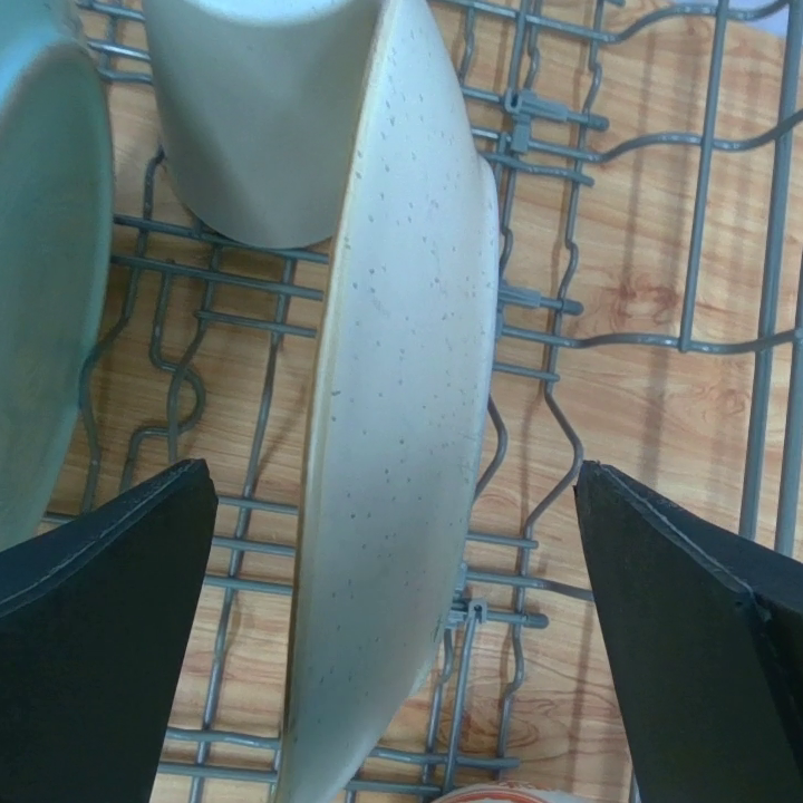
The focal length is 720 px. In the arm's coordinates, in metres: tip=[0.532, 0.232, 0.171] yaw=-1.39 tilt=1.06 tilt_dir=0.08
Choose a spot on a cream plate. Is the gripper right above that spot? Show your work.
Cream plate: at (399, 418)
Spot straight below the gripper: (396, 481)
Offset right in the image ≈ -0.006 m
Offset up in the image ≈ 0.007 m
Image right, in the arm's axes = (cos(yaw), sin(yaw)) = (cos(-1.39), sin(-1.39)) = (0.180, -0.984)
Image up, in the arm's axes = (-sin(yaw), cos(yaw)) = (0.984, 0.180)
Move = offset right × image right + offset up × image up = -0.006 × (0.180, -0.984) + 0.007 × (0.984, 0.180) = (0.006, 0.007) m
Goal = tip + move = (0.532, 0.232) + (0.006, 0.007) = (0.538, 0.239) m
Distance to move = √(0.006² + 0.007²) = 0.009 m
Lined up (within 0.02 m)? 0.009 < 0.02, so yes
